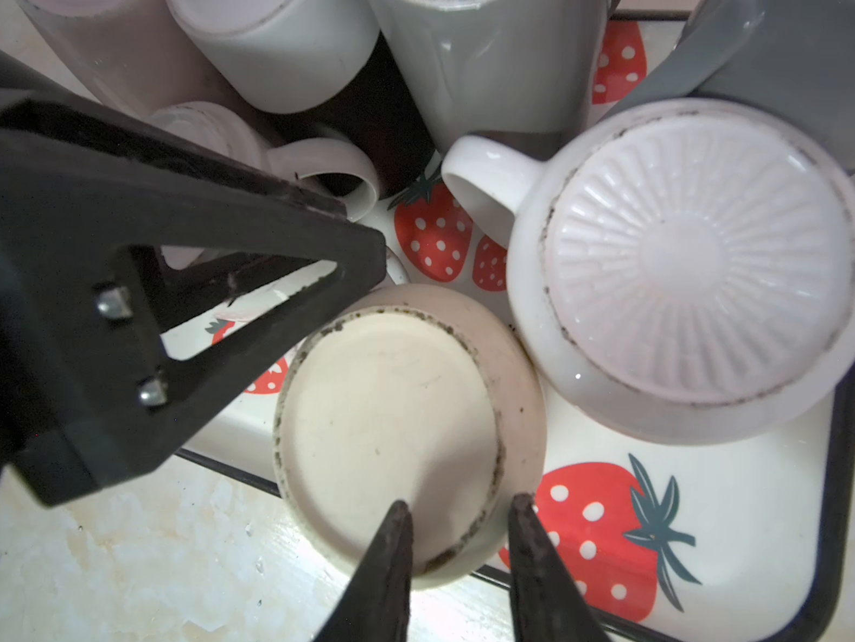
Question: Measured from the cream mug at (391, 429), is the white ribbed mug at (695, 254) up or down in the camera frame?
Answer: up

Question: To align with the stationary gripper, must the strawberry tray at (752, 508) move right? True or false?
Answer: false

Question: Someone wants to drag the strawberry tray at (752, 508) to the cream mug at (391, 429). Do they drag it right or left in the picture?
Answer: left

